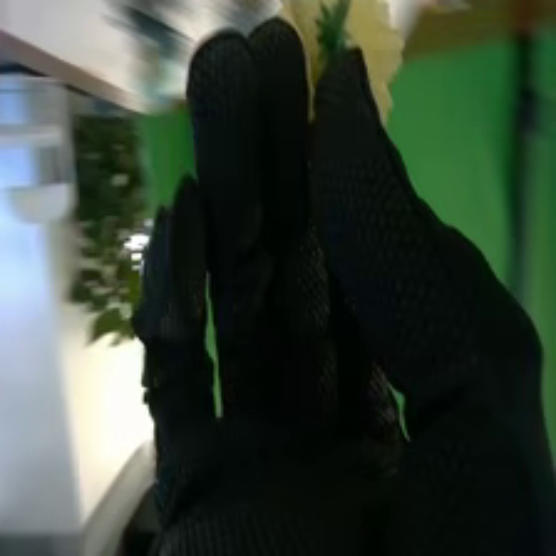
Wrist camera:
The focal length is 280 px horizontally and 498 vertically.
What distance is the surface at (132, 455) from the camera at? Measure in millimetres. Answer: 3131
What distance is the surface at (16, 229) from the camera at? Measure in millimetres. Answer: 2241
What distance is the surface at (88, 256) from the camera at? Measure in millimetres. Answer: 2553
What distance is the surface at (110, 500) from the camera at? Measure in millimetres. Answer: 2774
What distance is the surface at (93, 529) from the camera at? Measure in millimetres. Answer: 2558
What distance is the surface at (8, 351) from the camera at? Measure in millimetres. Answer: 2329
